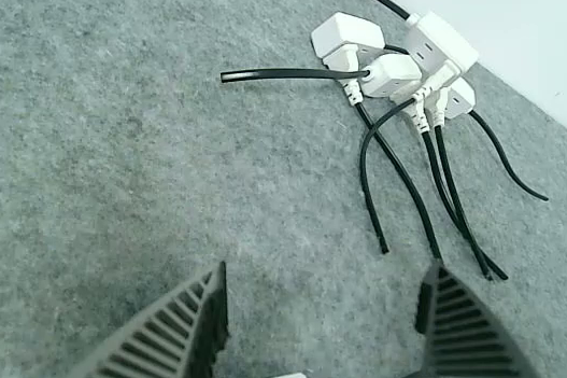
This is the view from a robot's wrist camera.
The plug at column 395, row 75 — how wide is it in reality, in cm? No need to be exact. Just the number. 3
In this picture, how far from the camera is the plug at column 395, row 75, in cm? No need to be exact. Just the number. 34
